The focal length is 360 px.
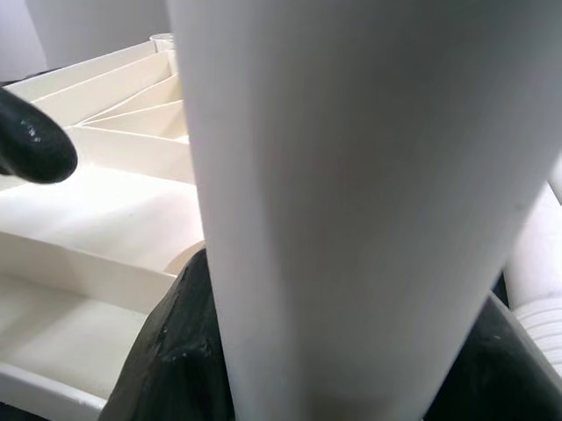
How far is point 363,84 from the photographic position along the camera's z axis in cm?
4.4

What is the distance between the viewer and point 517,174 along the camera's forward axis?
0.167 feet

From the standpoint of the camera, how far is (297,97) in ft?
0.151

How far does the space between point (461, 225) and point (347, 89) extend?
0.027m

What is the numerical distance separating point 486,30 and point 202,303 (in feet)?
0.188

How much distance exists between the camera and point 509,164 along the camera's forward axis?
50mm

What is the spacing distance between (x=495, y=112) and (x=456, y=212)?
0.015 m

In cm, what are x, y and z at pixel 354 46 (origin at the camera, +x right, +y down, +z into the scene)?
(0.9, -1.9, 4.2)

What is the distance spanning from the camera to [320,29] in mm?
42

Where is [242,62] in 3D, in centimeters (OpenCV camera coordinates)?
(-0.5, -1.9, 4.7)

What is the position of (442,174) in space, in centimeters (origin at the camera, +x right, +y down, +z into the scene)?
(2.2, -0.4, 4.8)

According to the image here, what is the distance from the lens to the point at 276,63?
0.045 meters

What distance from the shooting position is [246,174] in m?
0.053

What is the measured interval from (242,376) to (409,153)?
0.148 feet

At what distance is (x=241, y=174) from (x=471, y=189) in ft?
0.110

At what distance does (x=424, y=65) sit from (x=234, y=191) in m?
0.032

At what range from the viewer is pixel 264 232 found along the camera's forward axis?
5.6 cm

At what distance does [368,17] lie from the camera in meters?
0.041
